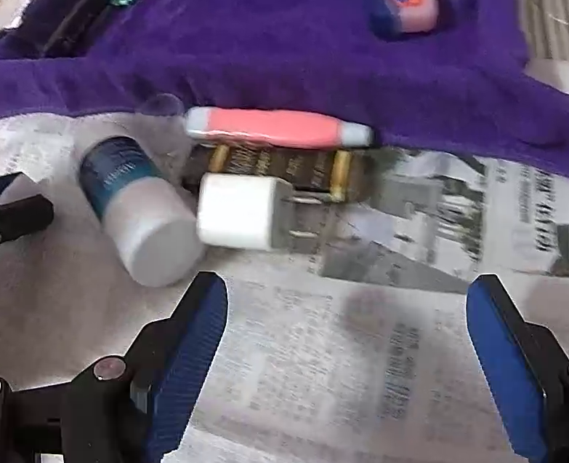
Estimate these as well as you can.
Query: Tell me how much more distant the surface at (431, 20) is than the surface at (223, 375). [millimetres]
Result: Approx. 33 millimetres.
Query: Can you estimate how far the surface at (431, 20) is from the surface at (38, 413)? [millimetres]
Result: Approx. 220 millimetres.
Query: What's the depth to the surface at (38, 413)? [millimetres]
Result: Approx. 75 millimetres.
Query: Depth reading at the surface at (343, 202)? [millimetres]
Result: Approx. 182 millimetres.
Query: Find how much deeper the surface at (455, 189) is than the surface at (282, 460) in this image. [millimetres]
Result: Approx. 31 millimetres.
